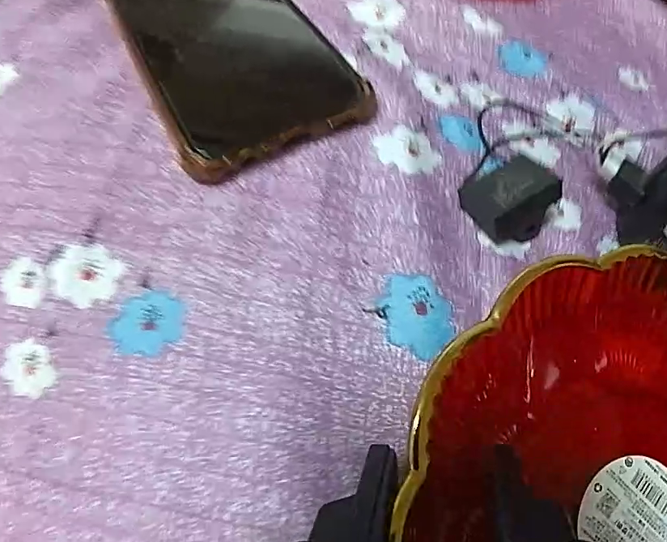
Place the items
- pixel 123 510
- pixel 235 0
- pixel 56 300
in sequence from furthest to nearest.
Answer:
pixel 235 0
pixel 56 300
pixel 123 510

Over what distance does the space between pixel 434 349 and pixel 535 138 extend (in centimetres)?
10.8

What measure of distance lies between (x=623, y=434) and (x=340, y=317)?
97 mm

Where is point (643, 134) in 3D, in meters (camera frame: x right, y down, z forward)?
(0.151, -0.074, 0.209)

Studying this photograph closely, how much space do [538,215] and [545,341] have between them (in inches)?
2.28

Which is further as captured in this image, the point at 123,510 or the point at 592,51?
the point at 592,51

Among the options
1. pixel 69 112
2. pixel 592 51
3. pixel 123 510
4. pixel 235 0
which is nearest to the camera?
pixel 123 510

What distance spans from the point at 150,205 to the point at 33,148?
0.202 feet

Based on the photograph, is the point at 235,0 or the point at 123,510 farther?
the point at 235,0

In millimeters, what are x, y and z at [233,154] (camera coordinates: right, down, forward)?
(-36, -40, 169)

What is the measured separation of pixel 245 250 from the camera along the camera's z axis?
0.521 ft

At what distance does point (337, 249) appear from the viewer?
16.3 centimetres

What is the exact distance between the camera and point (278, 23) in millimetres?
201

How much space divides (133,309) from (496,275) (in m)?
0.120

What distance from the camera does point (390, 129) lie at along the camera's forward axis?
0.618 feet

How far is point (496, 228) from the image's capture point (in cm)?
17.0

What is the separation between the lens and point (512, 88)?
0.681 feet

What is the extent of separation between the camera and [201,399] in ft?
0.446

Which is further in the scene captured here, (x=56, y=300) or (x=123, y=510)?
(x=56, y=300)

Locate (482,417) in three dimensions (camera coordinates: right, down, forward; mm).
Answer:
(39, 39, 123)

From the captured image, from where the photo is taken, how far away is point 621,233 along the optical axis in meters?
0.181

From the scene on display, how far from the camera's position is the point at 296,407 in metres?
0.138

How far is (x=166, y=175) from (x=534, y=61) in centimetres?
17.8
